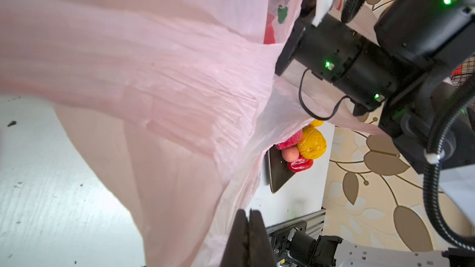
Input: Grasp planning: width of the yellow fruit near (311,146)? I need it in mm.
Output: Around 58mm
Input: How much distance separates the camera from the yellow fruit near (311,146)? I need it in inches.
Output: Around 16.1in
